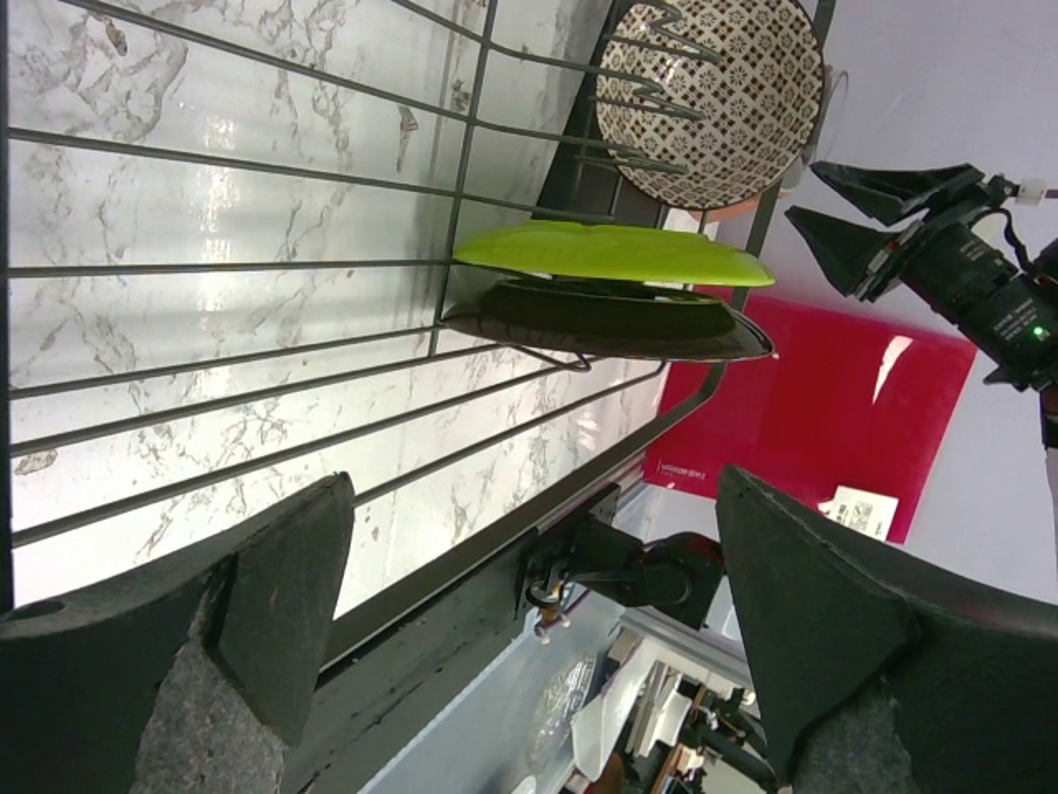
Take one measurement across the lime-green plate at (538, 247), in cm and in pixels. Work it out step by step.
True size ≈ 12.5 cm
Edges: (469, 242), (759, 262)
Size in the image = √((759 - 469)² + (262 - 242)²) = 291 px
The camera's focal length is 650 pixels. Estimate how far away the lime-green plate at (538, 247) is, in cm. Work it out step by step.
Depth = focal length · true size / size in the image = 650 · 12.5 / 291 = 27.9 cm
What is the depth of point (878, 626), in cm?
7.6
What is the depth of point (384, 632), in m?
0.395
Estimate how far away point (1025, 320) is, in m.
0.445
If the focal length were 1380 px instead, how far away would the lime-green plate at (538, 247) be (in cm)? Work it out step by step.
Depth = focal length · true size / size in the image = 1380 · 12.5 / 291 = 59.3 cm
